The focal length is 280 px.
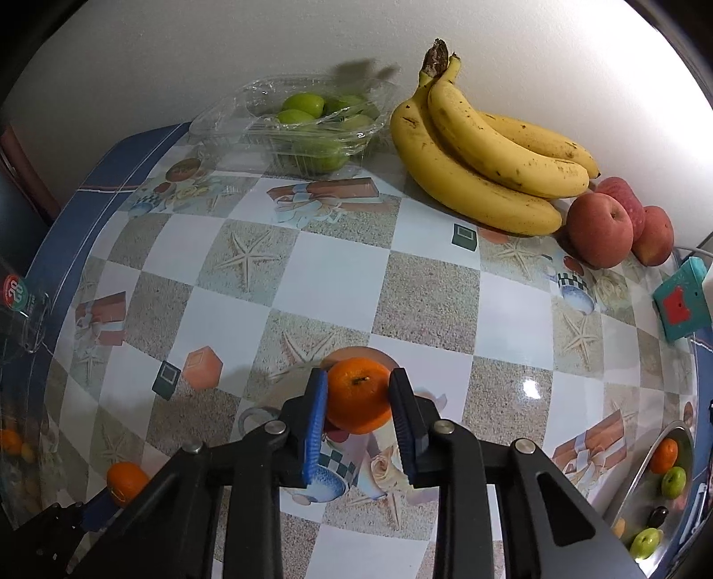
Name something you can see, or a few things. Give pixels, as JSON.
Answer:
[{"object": "metal bowl", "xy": [660, 486]}, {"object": "teal box", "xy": [682, 296]}]

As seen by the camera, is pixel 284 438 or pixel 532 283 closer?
pixel 284 438

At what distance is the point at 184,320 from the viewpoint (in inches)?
6.62

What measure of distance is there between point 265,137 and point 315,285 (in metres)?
0.13

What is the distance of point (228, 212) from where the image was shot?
20.4 centimetres

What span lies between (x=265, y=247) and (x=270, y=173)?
0.09 meters

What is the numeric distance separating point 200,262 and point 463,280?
194 mm

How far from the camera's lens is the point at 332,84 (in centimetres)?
23.3

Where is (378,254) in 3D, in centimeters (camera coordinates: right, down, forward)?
(1.6, -3.5, 18.6)

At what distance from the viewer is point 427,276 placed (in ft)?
0.59

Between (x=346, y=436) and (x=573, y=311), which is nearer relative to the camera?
(x=346, y=436)

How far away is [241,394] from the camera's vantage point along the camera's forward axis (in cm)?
15.1

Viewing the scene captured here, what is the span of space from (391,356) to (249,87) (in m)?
0.33

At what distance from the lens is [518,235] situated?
0.655 feet

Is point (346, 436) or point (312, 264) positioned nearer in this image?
point (346, 436)

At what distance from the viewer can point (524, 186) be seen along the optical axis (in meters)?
0.17

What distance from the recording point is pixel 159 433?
136 mm

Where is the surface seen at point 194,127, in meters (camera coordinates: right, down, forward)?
(-0.154, -0.171, 0.187)
